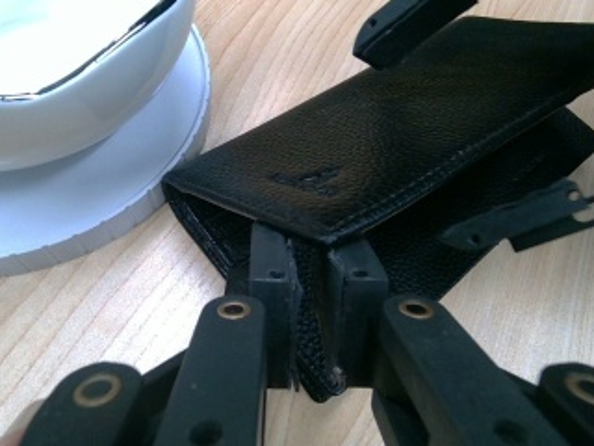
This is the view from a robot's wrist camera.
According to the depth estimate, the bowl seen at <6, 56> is 15.5 cm from the camera.
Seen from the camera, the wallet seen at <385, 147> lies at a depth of 11.2 cm.
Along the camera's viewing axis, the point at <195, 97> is 16.9 cm out.
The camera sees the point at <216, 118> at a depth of 18.4 cm.
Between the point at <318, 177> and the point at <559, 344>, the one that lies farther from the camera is the point at <559, 344>.
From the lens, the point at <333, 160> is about 11.2 cm away.
